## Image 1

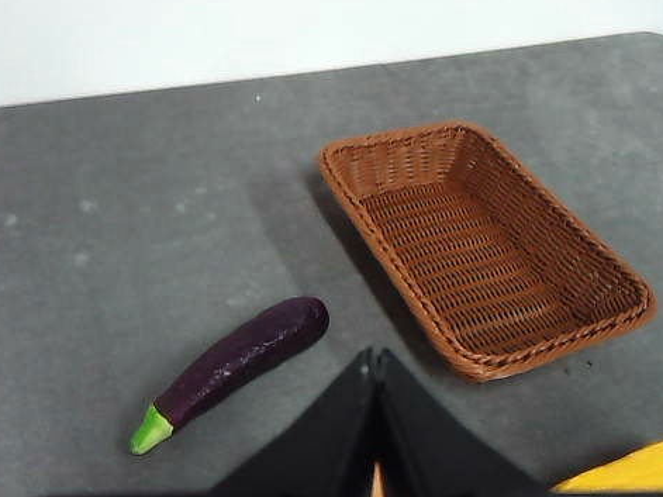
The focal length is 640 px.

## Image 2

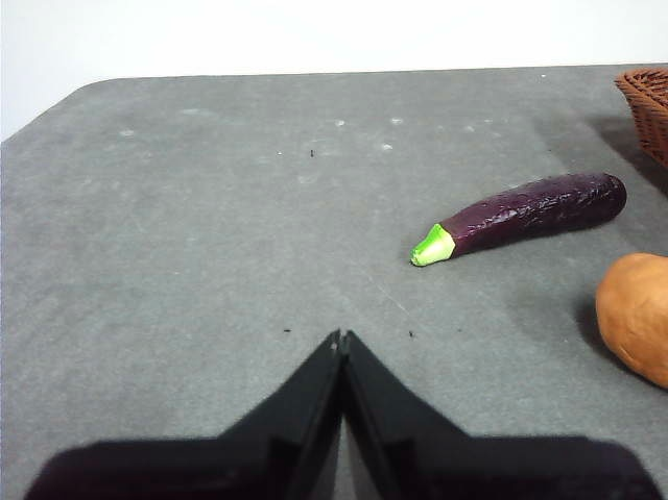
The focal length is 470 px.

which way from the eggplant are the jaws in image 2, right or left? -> Left.
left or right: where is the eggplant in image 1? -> Left.
